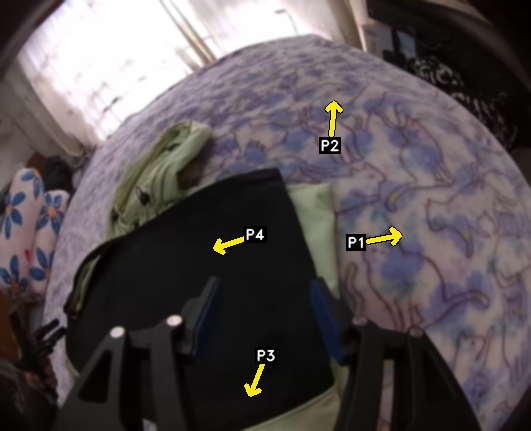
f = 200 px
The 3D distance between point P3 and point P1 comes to 194 mm.
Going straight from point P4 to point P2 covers 289 mm.
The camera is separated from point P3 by 128 mm.
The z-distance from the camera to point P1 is 161 mm.
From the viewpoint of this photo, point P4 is 205 mm away.
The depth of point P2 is 275 mm.
